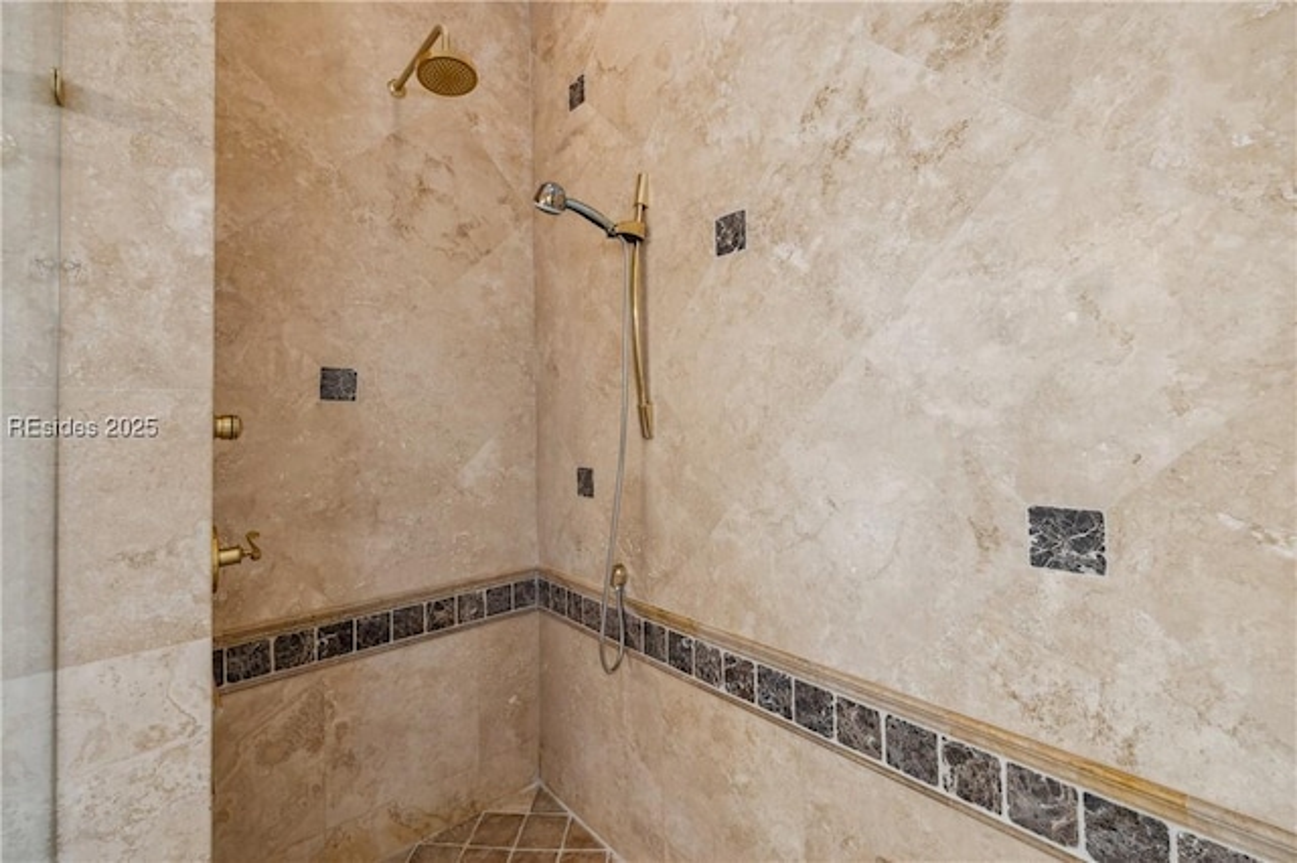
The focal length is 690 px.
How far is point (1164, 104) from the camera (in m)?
0.977
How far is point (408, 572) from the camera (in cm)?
188.0
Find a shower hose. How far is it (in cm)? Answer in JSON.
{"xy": [617, 497], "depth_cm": 173.7}
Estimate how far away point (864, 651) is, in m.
1.267
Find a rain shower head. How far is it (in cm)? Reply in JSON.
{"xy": [438, 69], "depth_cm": 160.3}
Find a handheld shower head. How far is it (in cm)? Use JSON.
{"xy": [574, 205], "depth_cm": 156.0}
